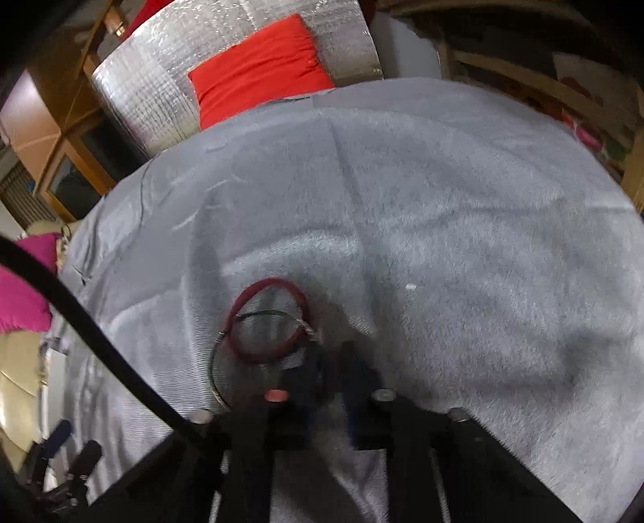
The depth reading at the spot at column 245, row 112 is 48.6cm.
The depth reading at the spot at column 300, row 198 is 20.8cm.
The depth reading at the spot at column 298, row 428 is 6.8cm.
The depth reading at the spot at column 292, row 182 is 22.9cm.
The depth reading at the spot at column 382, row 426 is 6.7cm.
